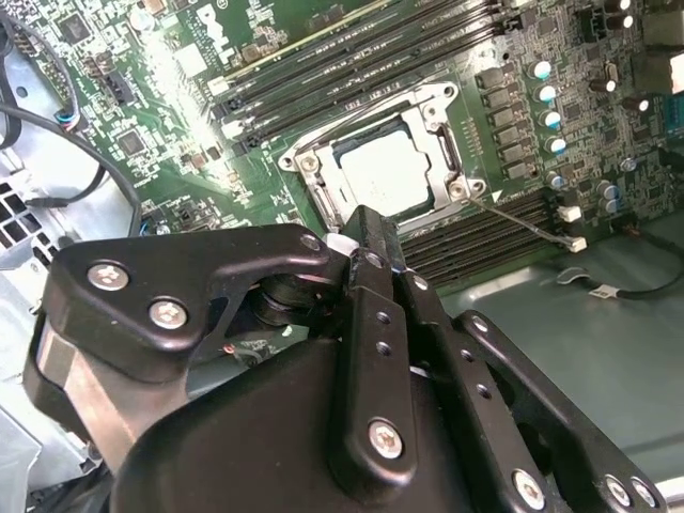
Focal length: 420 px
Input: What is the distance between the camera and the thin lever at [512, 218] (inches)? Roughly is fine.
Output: Depth: 10 inches.
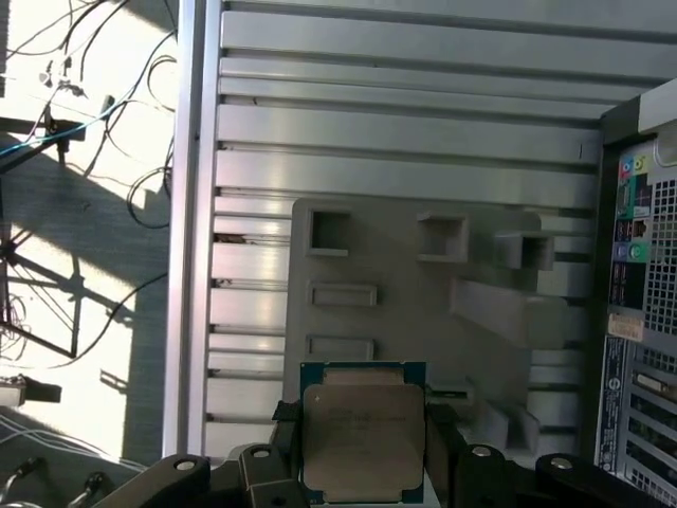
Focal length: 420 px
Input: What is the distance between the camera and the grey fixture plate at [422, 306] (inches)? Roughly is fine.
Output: Depth: 14 inches.
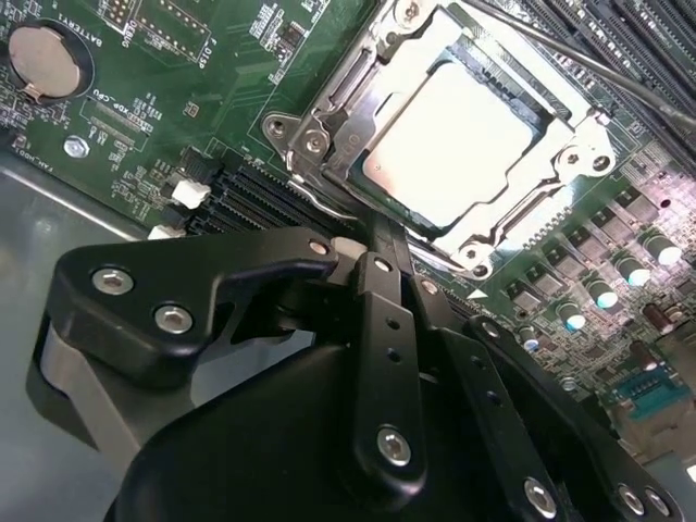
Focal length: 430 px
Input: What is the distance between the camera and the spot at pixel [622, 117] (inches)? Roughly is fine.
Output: Depth: 5 inches.
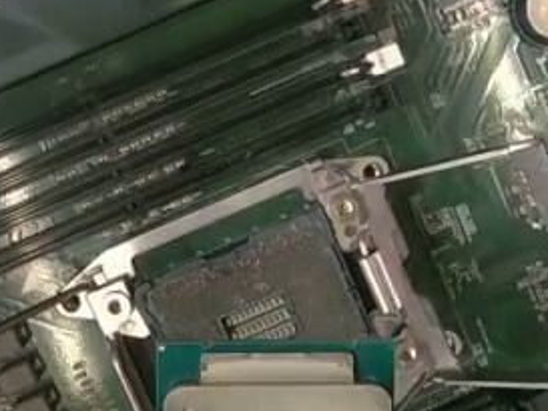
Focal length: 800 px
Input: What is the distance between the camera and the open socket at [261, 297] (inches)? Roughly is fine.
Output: Depth: 9 inches.
